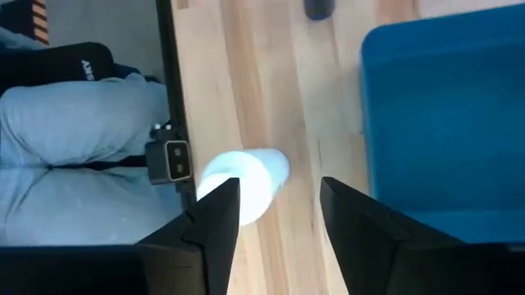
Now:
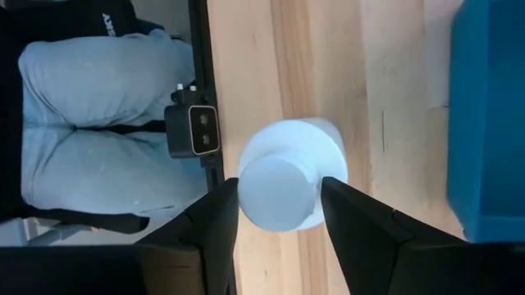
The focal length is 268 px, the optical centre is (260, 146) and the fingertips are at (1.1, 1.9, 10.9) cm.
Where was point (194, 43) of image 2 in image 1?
[168, 86]
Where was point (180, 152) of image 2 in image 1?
[159, 179]
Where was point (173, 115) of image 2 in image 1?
[152, 150]
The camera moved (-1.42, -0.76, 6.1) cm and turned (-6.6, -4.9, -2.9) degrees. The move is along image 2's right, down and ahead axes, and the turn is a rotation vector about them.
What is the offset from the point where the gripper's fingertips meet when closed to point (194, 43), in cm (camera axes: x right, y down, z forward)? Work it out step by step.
Same point in image 1: (168, 86)
Lens distortion: small
Without the rotation = (168, 86) rotated by (6.6, 4.9, 2.9) degrees = (194, 50)
Shift in y = 50 - 43 = 7 px, too small to triangulate
Estimated depth ~ 26.6 cm
Right of the camera = (x - centre x) * depth / focal length = (194 - 260) * 26.6 / 268 = -6.6 cm
Down from the camera = (y - centre y) * depth / focal length = (43 - 146) * 26.6 / 268 = -10.2 cm
From the fingertips = (right, down, depth) - fingertips = (-6.6, -10.2, 26.6) - (1.1, 1.9, 10.9) = (-7.7, -12.1, 15.7) cm
Between the fingers? no
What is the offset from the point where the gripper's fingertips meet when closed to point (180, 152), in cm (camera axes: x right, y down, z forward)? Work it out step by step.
Same point in image 1: (159, 179)
Lens distortion: small
Without the rotation = (159, 179) rotated by (6.6, 4.9, 2.9) degrees = (184, 143)
Shift in y = 143 - 152 = -9 px, too small to triangulate
Estimated depth ~ 22.0 cm
Right of the camera = (x - centre x) * depth / focal length = (180 - 260) * 22.0 / 268 = -6.6 cm
Down from the camera = (y - centre y) * depth / focal length = (152 - 146) * 22.0 / 268 = 0.5 cm
From the fingertips = (right, down, depth) - fingertips = (-6.6, 0.5, 22.0) - (1.1, 1.9, 10.9) = (-7.7, -1.4, 11.1) cm
Between the fingers? no
